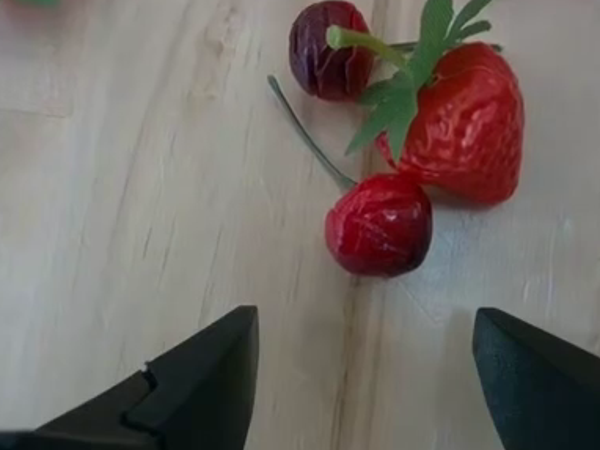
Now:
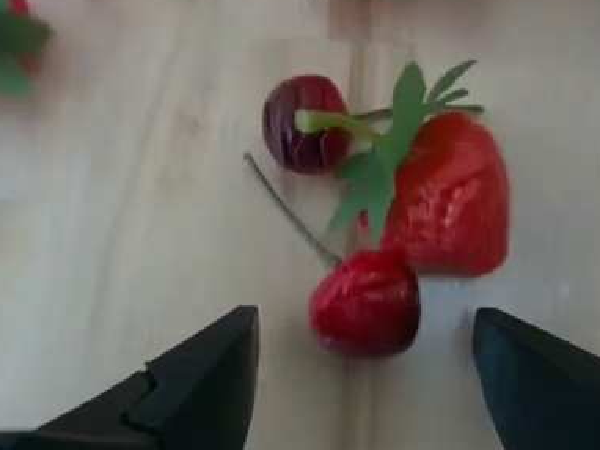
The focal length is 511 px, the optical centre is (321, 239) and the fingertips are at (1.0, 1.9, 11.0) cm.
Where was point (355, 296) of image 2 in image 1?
[370, 213]
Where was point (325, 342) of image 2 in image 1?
[339, 258]
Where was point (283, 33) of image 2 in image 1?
out of view
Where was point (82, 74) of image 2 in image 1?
out of view
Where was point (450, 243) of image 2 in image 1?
[466, 163]
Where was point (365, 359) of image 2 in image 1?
[375, 276]
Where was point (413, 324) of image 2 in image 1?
[424, 247]
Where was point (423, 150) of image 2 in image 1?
[444, 76]
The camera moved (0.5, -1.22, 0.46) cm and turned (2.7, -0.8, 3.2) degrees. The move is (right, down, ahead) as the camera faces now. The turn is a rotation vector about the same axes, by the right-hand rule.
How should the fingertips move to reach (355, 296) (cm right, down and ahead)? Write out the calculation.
Match in image 1: (370, 213)
Lens distortion: small
Without the rotation = (370, 213) rotated by (-2.7, 0.8, -3.2) degrees = (376, 234)
Shift in y = 234 − 296 = -62 px
Pixels from centre = 234 − 239 = -5 px
Depth = (focal length × move down − pixels from centre × move ahead) ÷ shift = (511 × (-1.22) − (-5) × 0.46) ÷ (-62) = (-623.42 − (-2.3)) ÷ (-62) = -621.12 ÷ (-62) = 10.0 cm
Right of the camera = (x − centre x) × depth ÷ focal length = (355 − 321) × 10.0 ÷ 511 = 0.7 cm
Down from the camera = (y − centre y) × depth ÷ focal length = (296 − 239) × 10.0 ÷ 511 = 1.1 cm
From the fingertips = (right, down, depth) − fingertips = (0.7, 1.1, 10.0) − (1.0, 1.9, 11.0) = (-0.3, -0.8, -1.0) cm
Between the fingers? maybe
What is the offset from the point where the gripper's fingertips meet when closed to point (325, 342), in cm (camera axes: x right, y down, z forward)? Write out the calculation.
Match in image 1: (339, 258)
Lens distortion: small
Without the rotation = (339, 258) rotated by (-2.7, 0.8, -3.2) degrees = (348, 281)
Shift in y = 281 − 342 = -61 px
Pixels from centre = 281 − 239 = 42 px
Depth = (focal length × move down − pixels from centre × move ahead) ÷ shift = (511 × (-1.22) − 42 × 0.46) ÷ (-61) = (-623.42 − 19.32) ÷ (-61) = -642.74 ÷ (-61) = 10.5 cm
Right of the camera = (x − centre x) × depth ÷ focal length = (325 − 321) × 10.5 ÷ 511 = 0.1 cm
Down from the camera = (y − centre y) × depth ÷ focal length = (342 − 239) × 10.5 ÷ 511 = 2.1 cm
From the fingertips = (right, down, depth) − fingertips = (0.1, 2.1, 10.5) − (1.0, 1.9, 11.0) = (-0.9, 0.2, -0.5) cm
Between the fingers? yes
